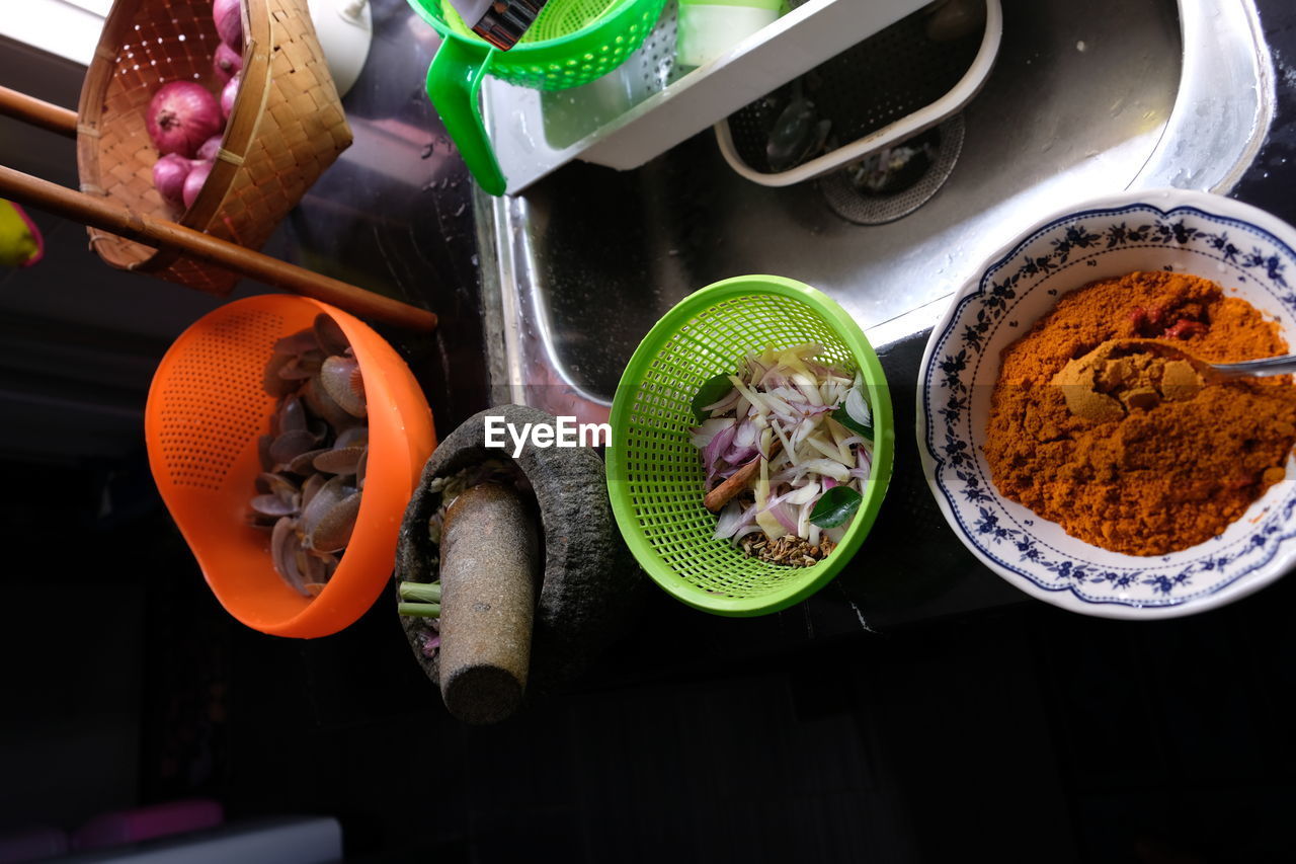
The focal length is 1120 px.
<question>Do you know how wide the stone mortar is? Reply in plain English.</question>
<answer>To fit around the stone mortar, the fingers should spread 14.4 centimeters.</answer>
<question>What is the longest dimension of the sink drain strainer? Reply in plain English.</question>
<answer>The physical length of the sink drain strainer comes to roughly 9.9 centimeters.</answer>
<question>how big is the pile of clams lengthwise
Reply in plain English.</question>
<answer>The longest visible dimension of the pile of clams is 19.3 centimeters.</answer>
